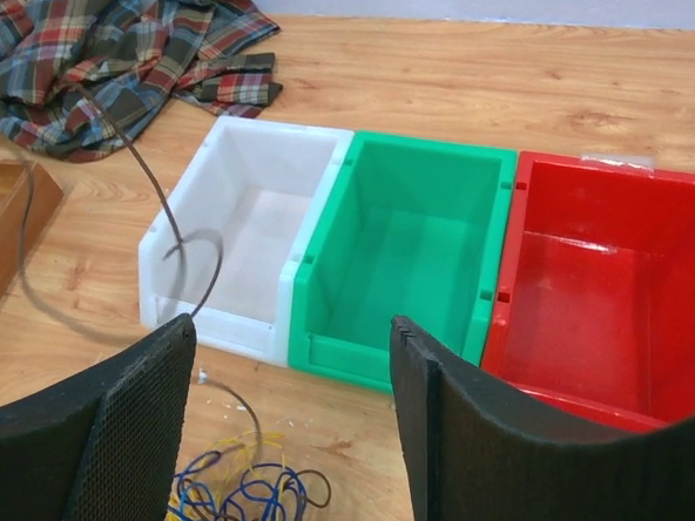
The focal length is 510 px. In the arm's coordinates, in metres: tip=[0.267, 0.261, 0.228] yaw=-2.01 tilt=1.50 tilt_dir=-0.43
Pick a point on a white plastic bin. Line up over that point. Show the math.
White plastic bin: pixel (257, 181)
Spot straight below the gripper: (359, 491)
Offset right in the image ≈ -0.078 m
Offset up in the image ≈ 0.264 m
Image right, in the arm's axes = (cos(yaw), sin(yaw)) = (cos(-2.01), sin(-2.01)) = (-0.425, -0.905)
Image up, in the arm's axes = (-sin(yaw), cos(yaw)) = (0.905, -0.425)
Move = offset right × image right + offset up × image up = -0.078 × (-0.425, -0.905) + 0.264 × (0.905, -0.425) = (0.272, -0.042) m
New position = tip + move = (0.267, 0.261) + (0.272, -0.042) = (0.539, 0.219) m
Distance to move = √(0.272² + (-0.042)²) = 0.275 m
Lined up before moving (within 0.02 m)? 0.275 ≥ 0.02, so no
